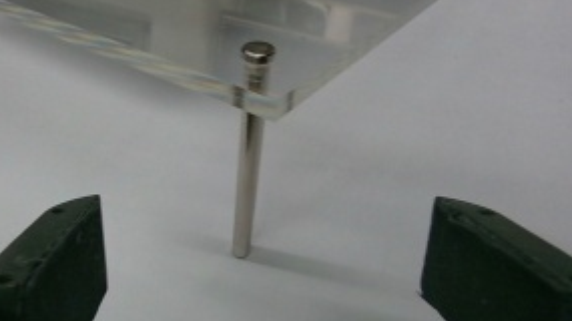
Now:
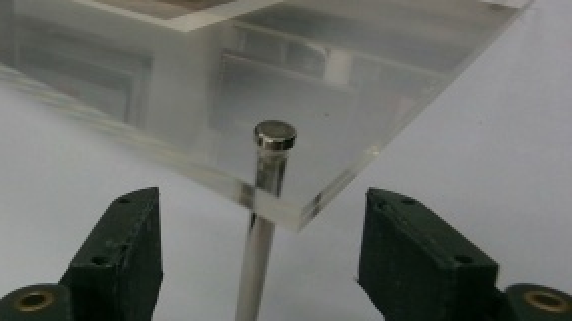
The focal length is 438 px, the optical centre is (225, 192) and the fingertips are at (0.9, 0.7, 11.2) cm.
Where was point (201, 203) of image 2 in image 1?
[203, 135]
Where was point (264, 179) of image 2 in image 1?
[252, 85]
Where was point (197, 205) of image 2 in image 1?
[200, 137]
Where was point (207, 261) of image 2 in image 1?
[208, 182]
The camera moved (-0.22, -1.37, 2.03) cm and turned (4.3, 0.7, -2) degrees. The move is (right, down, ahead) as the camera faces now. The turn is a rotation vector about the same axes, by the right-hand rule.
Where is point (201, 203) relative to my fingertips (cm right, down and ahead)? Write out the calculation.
Same point in image 1: (203, 135)
Lens distortion: small
Without the rotation = (203, 135) rotated by (-4.3, -0.7, 2) degrees = (199, 167)
Shift in y = 167 - 203 = -36 px
Pixels from centre = 167 - 192 = -25 px
Depth = (focal length * move down - pixels from centre * move ahead) / shift = (438 * (-1.37) - (-25) * 2.03) / (-36) = (-600.06 - (-50.75)) / (-36) = -549.31 / (-36) = 15.3 cm
Right of the camera = (x - centre x) * depth / focal length = (201 - 225) * 15.3 / 438 = -0.8 cm
Down from the camera = (y - centre y) * depth / focal length = (203 - 192) * 15.3 / 438 = 0.4 cm
Offset = (right, down, depth) - fingertips = (-0.8, 0.4, 15.3) - (0.9, 0.7, 11.2) = (-1.7, -0.3, 4.1) cm
Between the fingers? no
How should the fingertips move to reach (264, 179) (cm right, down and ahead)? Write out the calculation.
Same point in image 1: (252, 85)
Lens distortion: small
Without the rotation = (252, 85) rotated by (-4.3, -0.7, 2) degrees = (249, 120)
Shift in y = 120 - 179 = -59 px
Pixels from centre = 120 - 192 = -72 px
Depth = (focal length * move down - pixels from centre * move ahead) / shift = (438 * (-1.37) - (-72) * 2.03) / (-59) = (-600.06 - (-146.16)) / (-59) = -453.9 / (-59) = 7.7 cm
Right of the camera = (x - centre x) * depth / focal length = (264 - 225) * 7.7 / 438 = 0.7 cm
Down from the camera = (y - centre y) * depth / focal length = (179 - 192) * 7.7 / 438 = -0.2 cm
Offset = (right, down, depth) - fingertips = (0.7, -0.2, 7.7) - (0.9, 0.7, 11.2) = (-0.2, -0.9, -3.5) cm
Between the fingers? no
